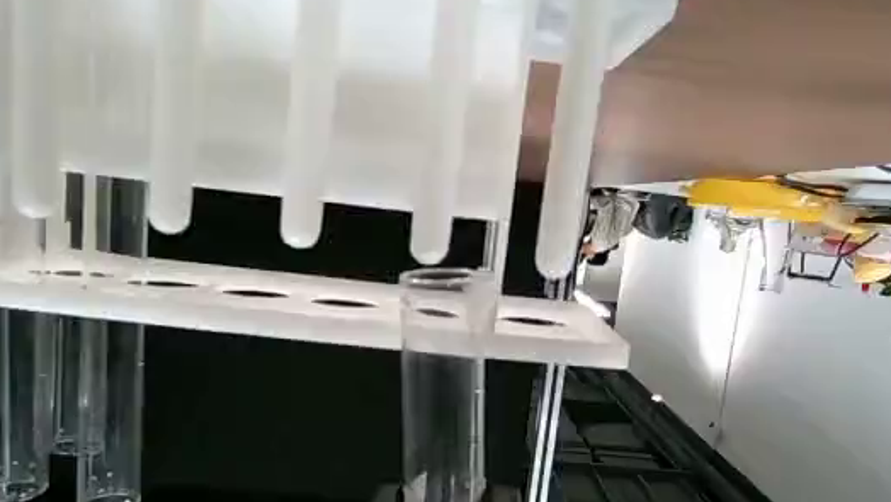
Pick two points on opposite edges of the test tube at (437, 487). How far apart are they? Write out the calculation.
Real span: about 1.7 cm
Endpoints: (405, 487), (483, 487)
Span in the image = 483 - 405 = 78 px
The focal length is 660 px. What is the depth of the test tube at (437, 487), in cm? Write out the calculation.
Depth = focal length * real span / span in the image = 660 * 1.7 / 78 = 14.4 cm
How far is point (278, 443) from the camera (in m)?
1.42
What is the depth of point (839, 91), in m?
0.26
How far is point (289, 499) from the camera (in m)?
1.44
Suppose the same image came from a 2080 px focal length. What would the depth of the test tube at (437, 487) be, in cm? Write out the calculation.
Depth = focal length * real span / span in the image = 2080 * 1.7 / 78 = 45.3 cm
